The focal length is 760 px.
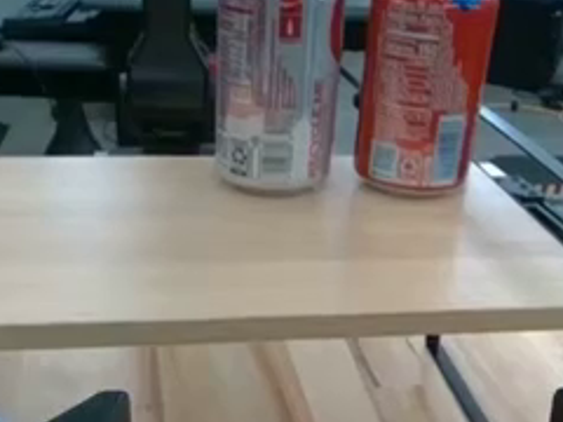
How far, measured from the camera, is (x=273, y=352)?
1.767 feet

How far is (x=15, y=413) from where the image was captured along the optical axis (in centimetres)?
45.8

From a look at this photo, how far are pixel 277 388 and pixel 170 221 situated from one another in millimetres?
170

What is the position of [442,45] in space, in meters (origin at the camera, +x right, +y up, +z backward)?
(0.080, 0.081, -0.386)

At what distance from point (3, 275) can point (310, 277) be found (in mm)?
134

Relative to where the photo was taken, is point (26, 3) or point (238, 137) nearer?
point (238, 137)

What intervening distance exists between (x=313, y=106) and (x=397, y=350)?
0.738ft

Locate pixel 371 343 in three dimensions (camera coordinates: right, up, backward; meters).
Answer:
(0.067, -0.099, -0.556)

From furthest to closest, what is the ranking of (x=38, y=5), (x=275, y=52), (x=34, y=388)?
(x=38, y=5) → (x=34, y=388) → (x=275, y=52)

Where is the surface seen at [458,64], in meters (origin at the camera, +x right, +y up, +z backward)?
(0.089, 0.073, -0.391)

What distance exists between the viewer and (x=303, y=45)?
0.388 m

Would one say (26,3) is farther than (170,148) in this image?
Yes

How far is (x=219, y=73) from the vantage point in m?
0.414

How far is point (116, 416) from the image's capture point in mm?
95

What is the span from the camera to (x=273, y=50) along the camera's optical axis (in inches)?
15.29

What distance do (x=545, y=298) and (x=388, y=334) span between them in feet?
0.242

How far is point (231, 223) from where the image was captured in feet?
1.274

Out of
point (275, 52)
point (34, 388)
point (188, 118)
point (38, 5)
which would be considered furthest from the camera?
point (38, 5)

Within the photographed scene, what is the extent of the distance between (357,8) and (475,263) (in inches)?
31.68

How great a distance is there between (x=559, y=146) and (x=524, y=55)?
118.6 centimetres

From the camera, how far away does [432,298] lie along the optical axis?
0.326 metres

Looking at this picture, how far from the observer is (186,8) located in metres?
0.635

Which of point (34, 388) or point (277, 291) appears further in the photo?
point (34, 388)
